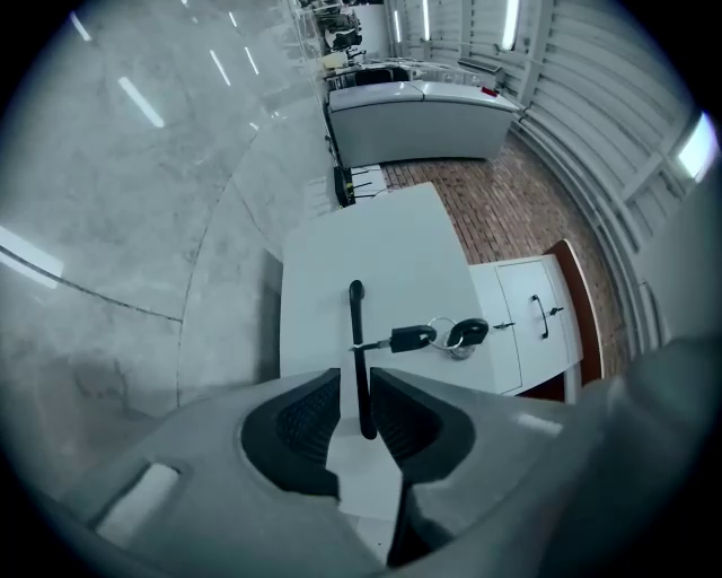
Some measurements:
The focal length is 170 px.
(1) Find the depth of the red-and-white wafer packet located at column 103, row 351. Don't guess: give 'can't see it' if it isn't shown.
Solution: can't see it
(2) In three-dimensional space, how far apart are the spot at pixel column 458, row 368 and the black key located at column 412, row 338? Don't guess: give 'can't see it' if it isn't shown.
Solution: 0.054 metres
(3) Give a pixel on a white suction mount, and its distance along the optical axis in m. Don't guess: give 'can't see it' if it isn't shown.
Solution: can't see it
